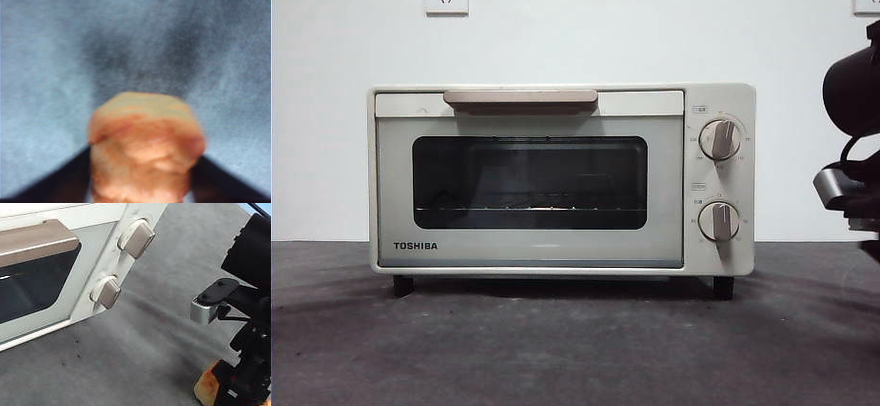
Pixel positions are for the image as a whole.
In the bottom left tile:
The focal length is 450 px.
point (206,327) depth (from camera) - 67 cm.
distance from point (206,327) to point (198,360) - 7 cm.
range to point (198,360) - 61 cm.
camera range to point (44,215) - 33 cm.
